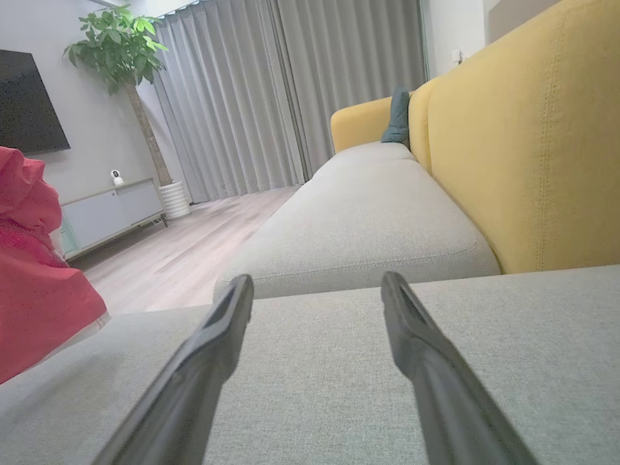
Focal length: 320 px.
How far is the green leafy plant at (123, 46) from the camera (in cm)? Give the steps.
Actual span ≈ 74.5 cm
Edges: (70, 61), (153, 39)
Span in the image = √((153 - 70)² + (61 - 39)²) = 86 px
Depth = focal length × actual span / span in the image = 320 × 74.5 / 86 = 277.2 cm
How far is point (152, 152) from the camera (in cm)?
332.4
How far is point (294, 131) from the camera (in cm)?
358.2
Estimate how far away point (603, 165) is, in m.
0.388
